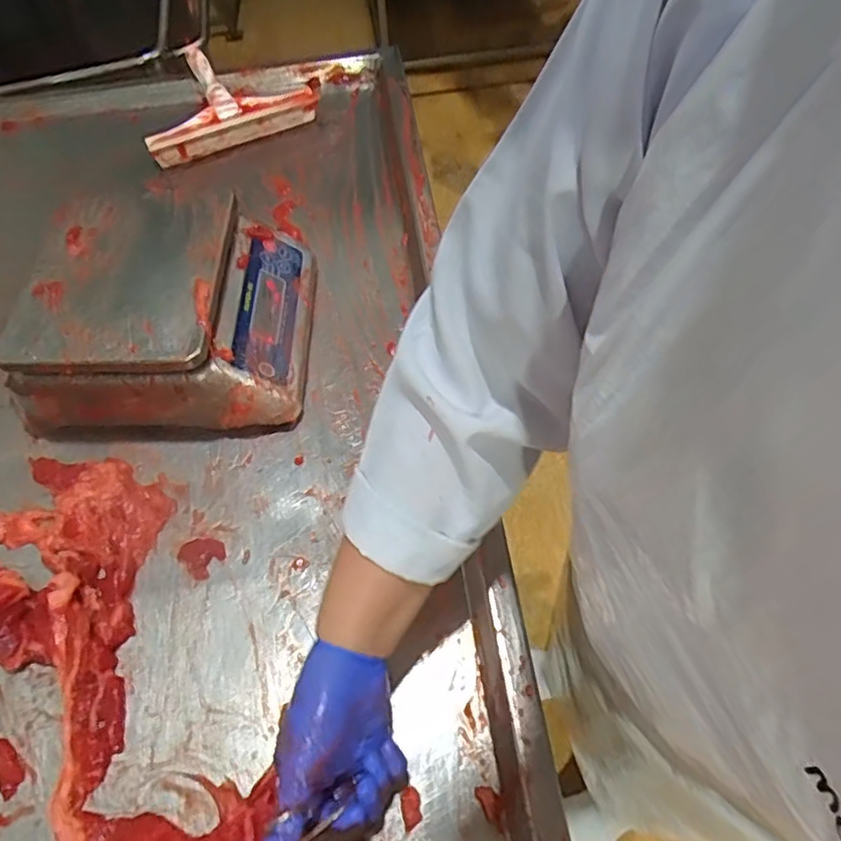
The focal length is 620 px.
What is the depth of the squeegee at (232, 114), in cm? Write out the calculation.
Endpoints: (145, 145), (317, 86)
True span ≈ 26.0 cm
Span in the image = √((317 - 145)² + (145 - 86)²) = 182 px
Distance = focal length · true span / span in the image = 620 · 26.0 / 182 = 88.6 cm
